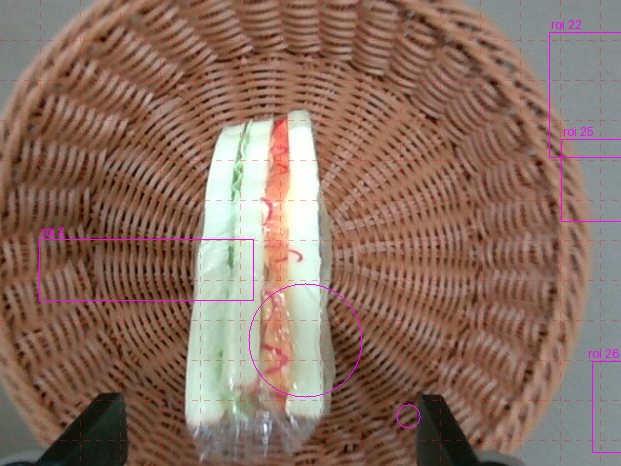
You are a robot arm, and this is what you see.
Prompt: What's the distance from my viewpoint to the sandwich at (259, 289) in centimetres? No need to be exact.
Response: roughly 18 cm

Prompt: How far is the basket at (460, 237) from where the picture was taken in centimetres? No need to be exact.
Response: roughly 27 cm

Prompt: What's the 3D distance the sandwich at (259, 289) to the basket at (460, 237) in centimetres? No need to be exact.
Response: roughly 14 cm

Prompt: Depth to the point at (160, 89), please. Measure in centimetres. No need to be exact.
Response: roughly 26 cm

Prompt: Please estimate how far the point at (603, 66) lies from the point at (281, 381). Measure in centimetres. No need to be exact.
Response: roughly 25 cm

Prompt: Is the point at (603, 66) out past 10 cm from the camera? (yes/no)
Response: yes

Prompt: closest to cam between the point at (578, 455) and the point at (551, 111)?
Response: the point at (551, 111)

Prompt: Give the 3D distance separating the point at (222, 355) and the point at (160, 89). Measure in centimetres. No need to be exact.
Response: roughly 16 cm

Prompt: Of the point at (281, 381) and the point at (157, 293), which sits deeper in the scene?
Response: the point at (157, 293)

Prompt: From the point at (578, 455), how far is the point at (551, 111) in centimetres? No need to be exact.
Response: roughly 21 cm

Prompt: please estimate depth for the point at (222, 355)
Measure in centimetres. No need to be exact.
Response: roughly 17 cm

